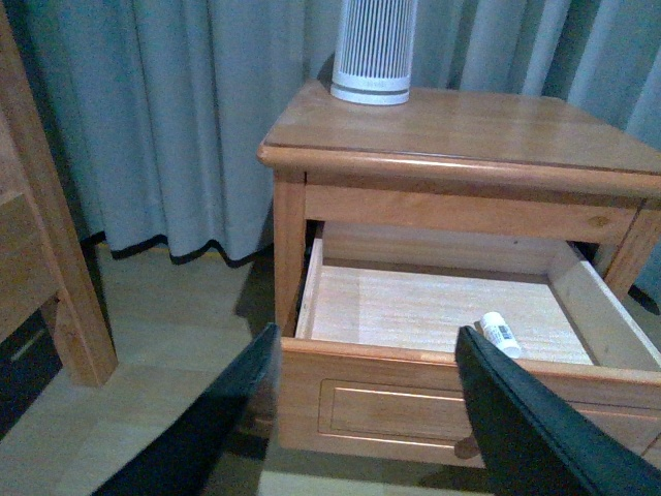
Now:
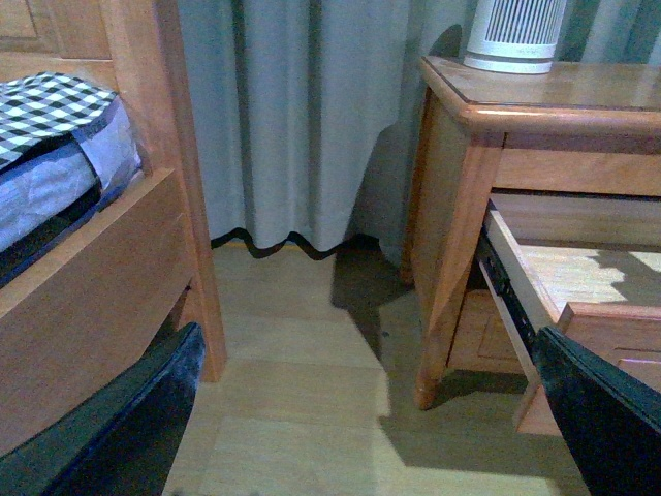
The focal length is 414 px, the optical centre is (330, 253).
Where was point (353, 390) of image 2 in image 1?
hidden
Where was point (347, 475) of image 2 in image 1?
out of view
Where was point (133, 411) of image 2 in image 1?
on the gripper
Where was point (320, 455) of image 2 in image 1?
out of view
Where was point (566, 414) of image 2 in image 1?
on the gripper
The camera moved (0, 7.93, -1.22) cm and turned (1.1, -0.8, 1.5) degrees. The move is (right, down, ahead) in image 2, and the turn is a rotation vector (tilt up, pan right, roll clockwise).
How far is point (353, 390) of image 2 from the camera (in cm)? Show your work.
In image 1: hidden, so can't triangulate
Depth by eye ≈ 70.4 cm
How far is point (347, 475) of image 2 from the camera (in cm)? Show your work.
In image 1: out of view, so can't triangulate
Depth by eye ≈ 57.5 cm
